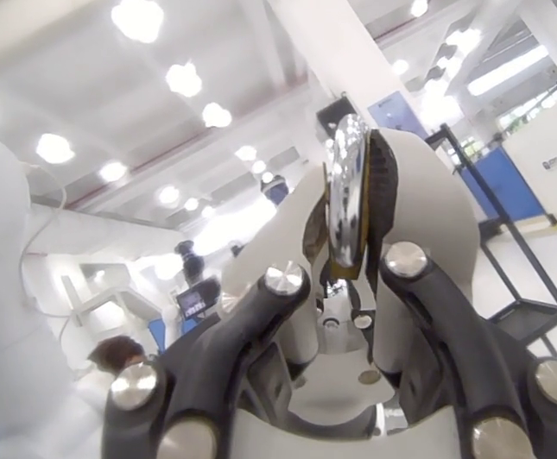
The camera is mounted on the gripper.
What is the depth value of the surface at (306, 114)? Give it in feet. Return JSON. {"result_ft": 18.8}
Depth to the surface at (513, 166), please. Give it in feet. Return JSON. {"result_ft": 13.2}
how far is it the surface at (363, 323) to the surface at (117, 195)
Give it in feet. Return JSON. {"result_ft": 19.6}
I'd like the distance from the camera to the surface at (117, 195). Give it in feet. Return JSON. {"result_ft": 19.0}
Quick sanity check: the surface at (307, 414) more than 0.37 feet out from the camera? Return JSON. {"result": true}
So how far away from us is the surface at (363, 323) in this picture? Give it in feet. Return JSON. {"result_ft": 0.7}
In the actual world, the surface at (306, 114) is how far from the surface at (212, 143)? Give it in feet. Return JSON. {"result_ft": 4.3}
